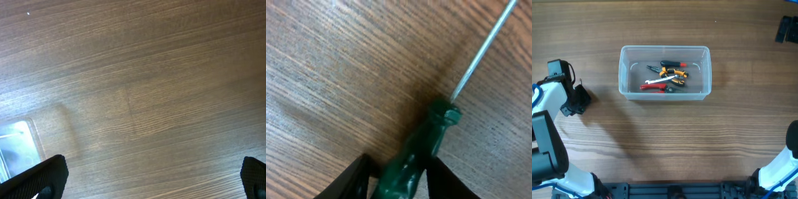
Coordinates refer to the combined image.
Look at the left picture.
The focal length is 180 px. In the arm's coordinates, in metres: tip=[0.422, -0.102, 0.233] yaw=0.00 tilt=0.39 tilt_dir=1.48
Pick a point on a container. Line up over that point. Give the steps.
Container: at (12, 146)
Spot straight below the gripper: (150, 111)
Error right in the image ≈ -0.263 m
Error up in the image ≈ -0.068 m
Image right, in the arm's axes = (cos(yaw), sin(yaw)) = (cos(0.00), sin(0.00)) = (1.000, 0.000)
Image up, in the arm's axes = (-sin(yaw), cos(yaw)) = (0.000, 1.000)
Move = error right * image right + error up * image up = -0.263 * (1.000, 0.000) + (-0.068) * (0.000, 1.000) = (-0.263, -0.068) m
Target = tip + move = (0.422, -0.102) + (-0.263, -0.068) = (0.159, -0.170) m
Distance to move = sqrt((-0.263)^2 + (-0.068)^2) = 0.272 m
Already lined up (within 0.02 m)? 0.272 >= 0.02, so no
